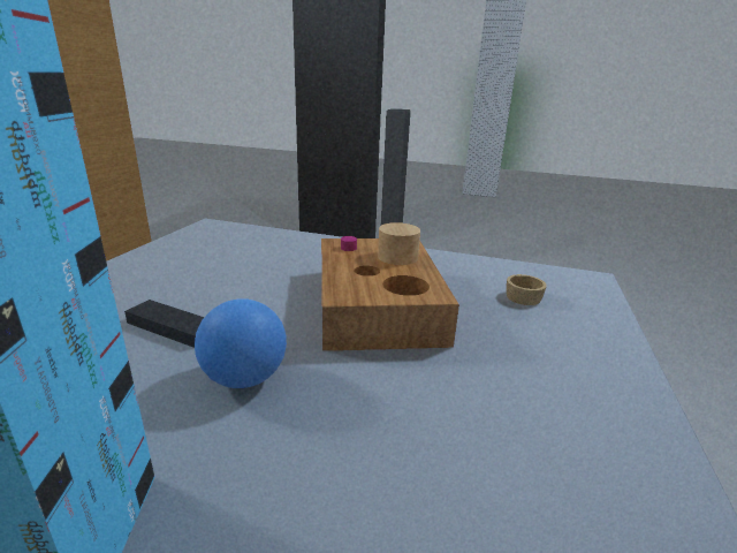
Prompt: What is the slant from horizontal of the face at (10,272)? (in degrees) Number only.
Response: 90

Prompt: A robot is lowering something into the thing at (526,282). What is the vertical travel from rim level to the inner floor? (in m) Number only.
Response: 0.015

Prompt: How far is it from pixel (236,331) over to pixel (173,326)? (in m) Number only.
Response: 0.102

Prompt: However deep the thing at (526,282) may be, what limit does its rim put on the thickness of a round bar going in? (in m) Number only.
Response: 0.030

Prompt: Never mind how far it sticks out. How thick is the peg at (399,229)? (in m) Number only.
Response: 0.037

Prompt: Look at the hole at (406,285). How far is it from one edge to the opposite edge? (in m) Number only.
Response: 0.038

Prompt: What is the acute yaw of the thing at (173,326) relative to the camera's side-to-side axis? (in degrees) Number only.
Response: 26

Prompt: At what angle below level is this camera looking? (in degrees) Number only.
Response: 24

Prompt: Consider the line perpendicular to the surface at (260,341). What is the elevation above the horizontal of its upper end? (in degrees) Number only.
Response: 28

